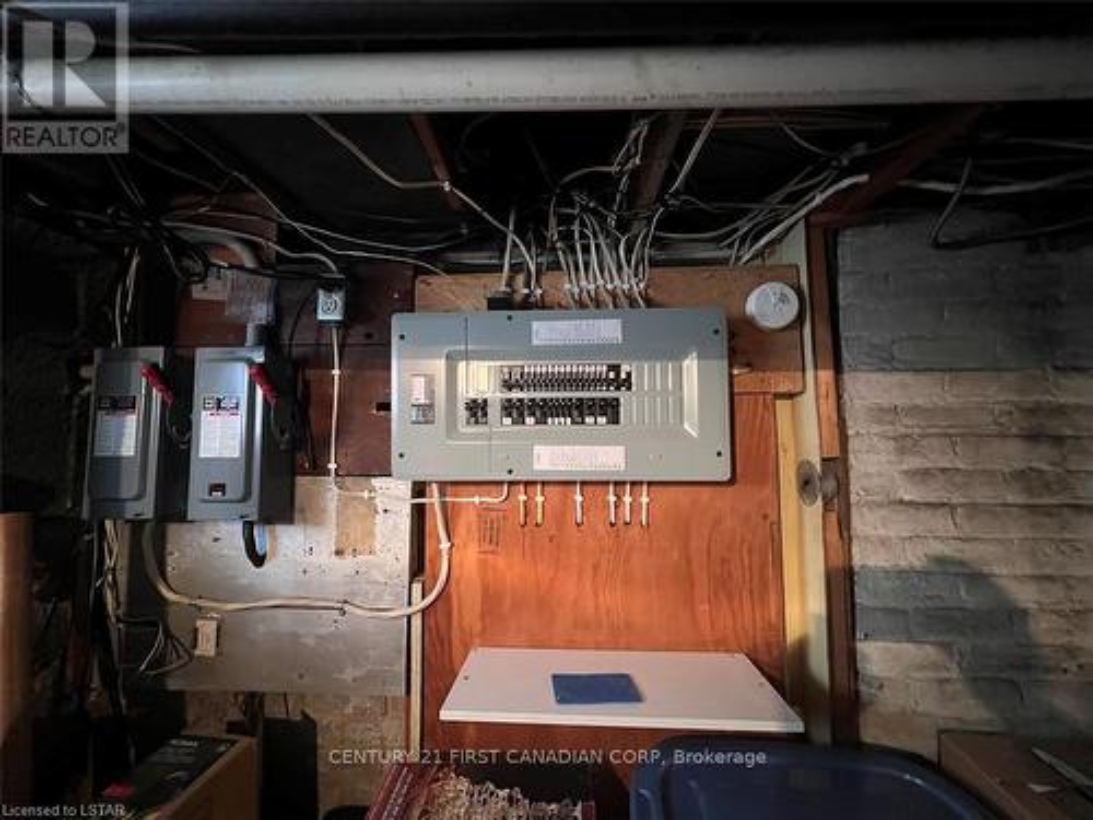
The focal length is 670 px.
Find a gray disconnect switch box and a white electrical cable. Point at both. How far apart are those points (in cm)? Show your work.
Gray disconnect switch box: at (241, 436), depth: about 145.5 cm
White electrical cable: at (311, 600), depth: about 159.1 cm
Offset in the image plane: about 40.9 cm
Depth offset = 159.1 - 145.5 = 13.6 cm
Straight-line distance = sqrt(offset in the image plane^2 + depth offset^2) = sqrt(40.9^2 + 13.6^2) = 43.1 cm
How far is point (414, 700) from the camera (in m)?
1.552
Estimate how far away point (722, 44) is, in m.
0.947
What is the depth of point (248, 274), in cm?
162.5
